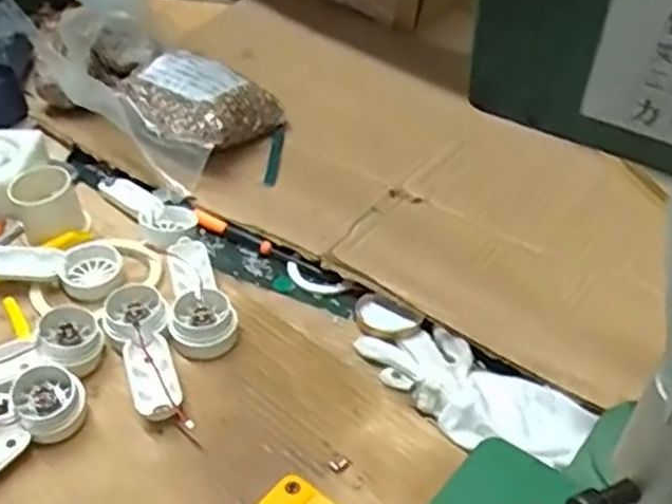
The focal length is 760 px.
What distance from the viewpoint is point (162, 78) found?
698 mm

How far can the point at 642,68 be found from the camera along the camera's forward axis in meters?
0.12

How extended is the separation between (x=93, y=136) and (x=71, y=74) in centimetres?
6.9

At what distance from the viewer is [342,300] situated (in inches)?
22.87

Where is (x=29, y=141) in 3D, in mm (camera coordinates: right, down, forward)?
(-278, -101, 675)

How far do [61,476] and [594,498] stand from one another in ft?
1.16

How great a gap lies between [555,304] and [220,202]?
283 millimetres

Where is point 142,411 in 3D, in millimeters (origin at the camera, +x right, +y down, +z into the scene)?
(-126, 103, 479)

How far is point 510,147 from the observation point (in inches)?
27.25

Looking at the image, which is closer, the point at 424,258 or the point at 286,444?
the point at 286,444

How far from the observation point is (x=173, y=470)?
0.46 metres

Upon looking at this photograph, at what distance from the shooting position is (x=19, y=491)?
1.487 feet

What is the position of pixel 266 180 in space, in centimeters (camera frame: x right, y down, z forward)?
(-6.1, -6.2, 66.6)

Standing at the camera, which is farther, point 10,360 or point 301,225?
point 301,225

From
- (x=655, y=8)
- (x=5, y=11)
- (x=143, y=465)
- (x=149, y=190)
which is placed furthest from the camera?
(x=5, y=11)

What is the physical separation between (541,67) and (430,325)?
424 mm

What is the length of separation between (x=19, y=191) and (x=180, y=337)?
0.21m

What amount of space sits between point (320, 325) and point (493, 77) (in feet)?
1.40

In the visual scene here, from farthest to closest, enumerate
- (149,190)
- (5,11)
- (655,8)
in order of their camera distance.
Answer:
(5,11)
(149,190)
(655,8)

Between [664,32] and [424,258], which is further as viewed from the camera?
[424,258]

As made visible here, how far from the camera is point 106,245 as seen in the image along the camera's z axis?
0.59 m

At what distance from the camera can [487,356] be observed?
521 millimetres

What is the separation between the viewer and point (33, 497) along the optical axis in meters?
0.45
